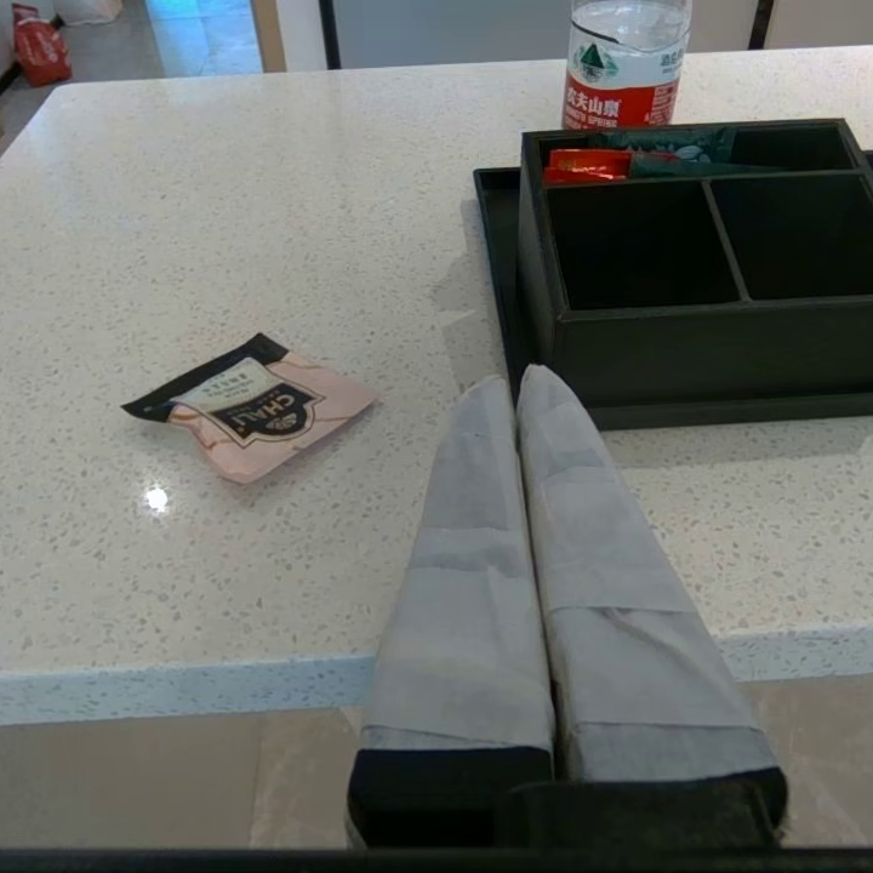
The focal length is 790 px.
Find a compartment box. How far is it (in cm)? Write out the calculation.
Position in the image: (723, 286)
Endpoints: (721, 176), (731, 396)
Size in the image = sqrt((731 - 721)^2 + (396 - 176)^2) = 220 px
Actual size: about 9.9 cm
Depth = focal length * actual size / size in the image = 790 * 9.9 / 220 = 35.5 cm
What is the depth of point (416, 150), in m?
0.57
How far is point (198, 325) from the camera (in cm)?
43.7
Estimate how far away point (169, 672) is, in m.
0.29
